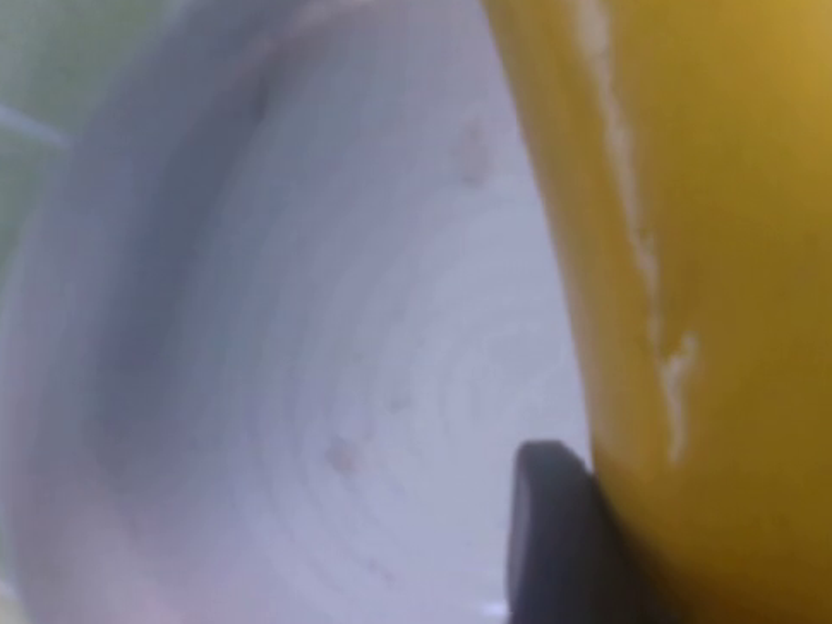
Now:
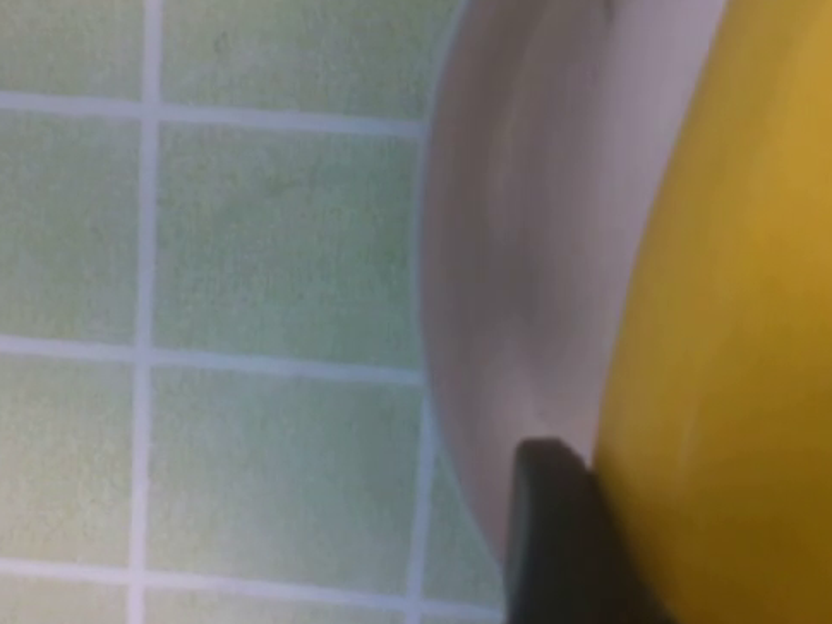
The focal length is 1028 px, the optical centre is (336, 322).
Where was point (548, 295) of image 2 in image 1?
[125, 320]
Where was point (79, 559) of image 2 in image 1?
out of view
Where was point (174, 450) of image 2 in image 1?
out of view
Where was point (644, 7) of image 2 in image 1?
[268, 109]
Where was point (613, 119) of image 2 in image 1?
[222, 191]
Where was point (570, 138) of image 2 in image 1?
[183, 194]
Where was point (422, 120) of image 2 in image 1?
[59, 134]
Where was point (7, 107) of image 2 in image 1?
out of view
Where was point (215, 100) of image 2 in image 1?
out of view
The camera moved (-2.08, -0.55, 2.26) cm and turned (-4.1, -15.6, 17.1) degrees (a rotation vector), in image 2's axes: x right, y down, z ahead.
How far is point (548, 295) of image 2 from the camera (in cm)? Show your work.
Same point in image 1: (125, 320)
Lens distortion: small
Without the rotation = (125, 320) rotated by (4.1, 15.6, -17.1) degrees = (402, 268)
Disparity in x = 402 - 548 = -146 px
Pixels from centre = 402 - 336 = 66 px
Depth = (focal length · move right - pixels from centre · move ahead) / disparity = (1028 · (-2.08) - 66 · 2.26) / (-146) = (-2138.24 - 149.16) / (-146) = -2287.4 / (-146) = 15.7 cm
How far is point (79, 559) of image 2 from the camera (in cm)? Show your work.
Same point in image 1: out of view, so can't triangulate
Estimated depth ≈ 17.1 cm
